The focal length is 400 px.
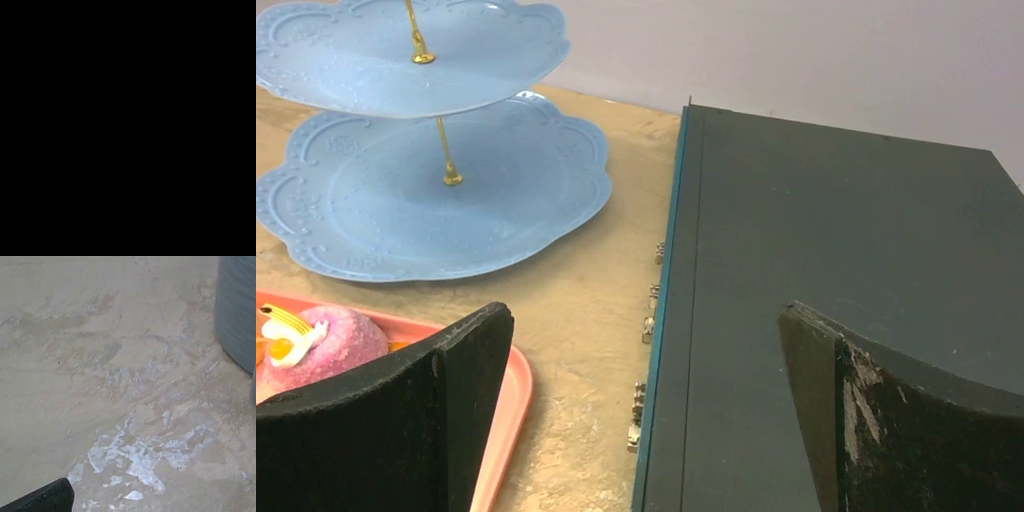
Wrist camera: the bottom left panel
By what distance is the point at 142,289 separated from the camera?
0.28 metres

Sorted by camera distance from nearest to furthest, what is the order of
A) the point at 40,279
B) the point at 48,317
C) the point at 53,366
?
the point at 53,366 → the point at 48,317 → the point at 40,279

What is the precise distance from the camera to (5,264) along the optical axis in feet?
1.03

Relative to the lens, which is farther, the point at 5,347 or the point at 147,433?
the point at 5,347

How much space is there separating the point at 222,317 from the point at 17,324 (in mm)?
133

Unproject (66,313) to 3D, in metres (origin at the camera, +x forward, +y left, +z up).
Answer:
(0.276, 0.037, 0.045)

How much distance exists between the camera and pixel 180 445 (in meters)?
0.20

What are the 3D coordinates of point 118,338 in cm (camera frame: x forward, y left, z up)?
(25.5, 0.5, 2.8)

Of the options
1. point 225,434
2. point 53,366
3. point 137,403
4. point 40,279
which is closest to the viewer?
point 225,434

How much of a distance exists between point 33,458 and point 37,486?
1.6 centimetres

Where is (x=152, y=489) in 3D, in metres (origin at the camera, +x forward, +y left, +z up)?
(0.193, -0.012, -0.052)

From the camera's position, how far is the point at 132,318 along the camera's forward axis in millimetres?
264

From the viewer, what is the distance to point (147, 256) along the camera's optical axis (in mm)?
297

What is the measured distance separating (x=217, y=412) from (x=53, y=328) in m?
0.12

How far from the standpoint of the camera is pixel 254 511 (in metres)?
0.17

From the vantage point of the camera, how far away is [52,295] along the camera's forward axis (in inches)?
11.34

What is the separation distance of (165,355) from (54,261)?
0.12 m

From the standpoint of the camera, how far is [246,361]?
0.21 meters

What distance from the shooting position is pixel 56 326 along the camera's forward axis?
0.27m

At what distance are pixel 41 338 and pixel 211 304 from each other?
109 millimetres

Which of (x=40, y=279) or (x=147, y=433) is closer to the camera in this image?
(x=147, y=433)
